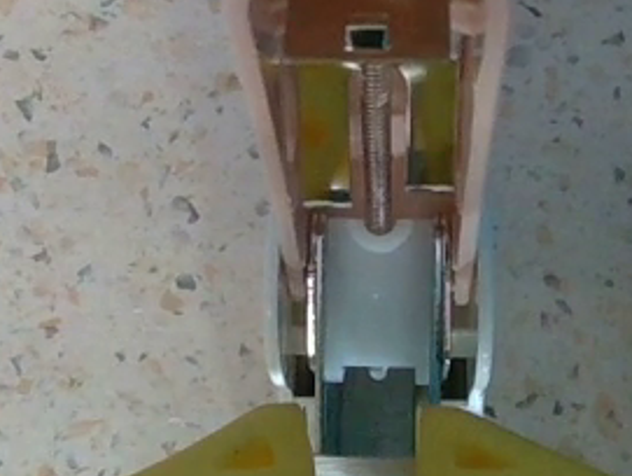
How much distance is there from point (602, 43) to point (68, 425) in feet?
0.312

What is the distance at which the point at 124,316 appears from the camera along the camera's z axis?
0.447 feet

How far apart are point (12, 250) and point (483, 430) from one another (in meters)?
0.081

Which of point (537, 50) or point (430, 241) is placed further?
point (537, 50)

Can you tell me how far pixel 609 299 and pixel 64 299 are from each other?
3.09 inches

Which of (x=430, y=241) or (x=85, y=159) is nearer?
(x=430, y=241)

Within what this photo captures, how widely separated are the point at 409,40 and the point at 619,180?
6.2 cm

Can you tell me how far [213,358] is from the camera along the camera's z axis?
135mm

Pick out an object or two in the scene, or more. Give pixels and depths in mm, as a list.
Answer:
- stapler (364, 1): 78 mm

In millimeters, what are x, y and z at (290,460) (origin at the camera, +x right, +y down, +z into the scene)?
(-2, 19, 83)

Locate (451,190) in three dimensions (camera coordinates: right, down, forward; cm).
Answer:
(1.5, -0.5, 10.0)

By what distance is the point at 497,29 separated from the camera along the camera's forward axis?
73mm

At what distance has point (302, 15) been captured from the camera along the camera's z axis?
0.079m

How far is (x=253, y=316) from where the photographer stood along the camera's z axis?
13.4 cm

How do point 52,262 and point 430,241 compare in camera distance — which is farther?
point 52,262

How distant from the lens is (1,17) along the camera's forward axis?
5.44 inches

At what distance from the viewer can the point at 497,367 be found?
0.429 ft

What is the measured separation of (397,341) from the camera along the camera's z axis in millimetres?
112
